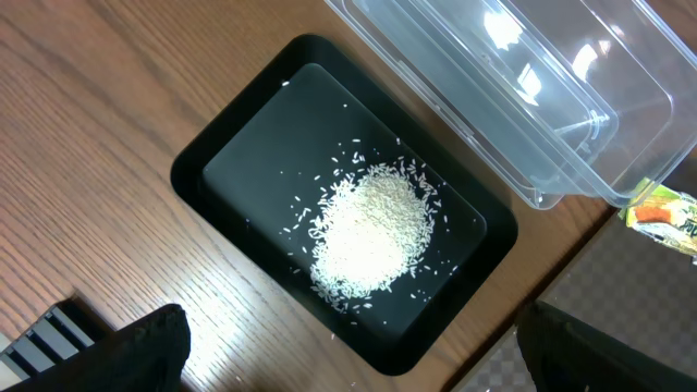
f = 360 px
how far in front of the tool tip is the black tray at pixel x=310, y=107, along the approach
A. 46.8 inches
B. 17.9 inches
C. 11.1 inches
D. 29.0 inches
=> C
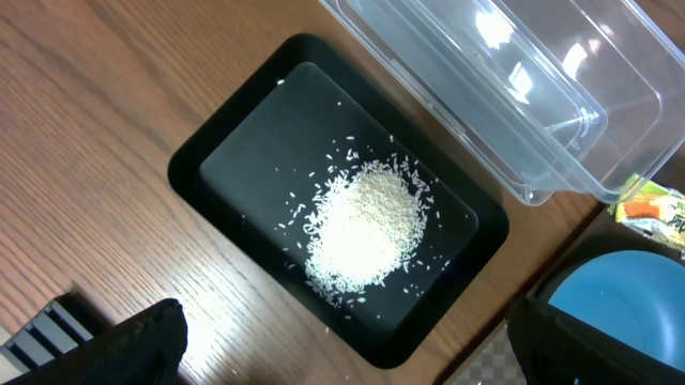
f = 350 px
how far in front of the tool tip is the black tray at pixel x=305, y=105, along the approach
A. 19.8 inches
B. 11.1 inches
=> B
